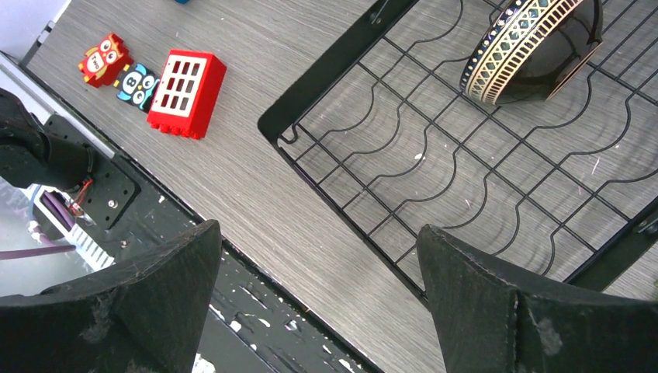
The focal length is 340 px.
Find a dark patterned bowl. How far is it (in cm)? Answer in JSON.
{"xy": [540, 42], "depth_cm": 22.7}
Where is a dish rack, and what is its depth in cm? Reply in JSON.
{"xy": [528, 175], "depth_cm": 30.0}
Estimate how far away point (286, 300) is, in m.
0.35
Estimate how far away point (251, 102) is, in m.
0.40
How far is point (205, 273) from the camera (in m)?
0.13
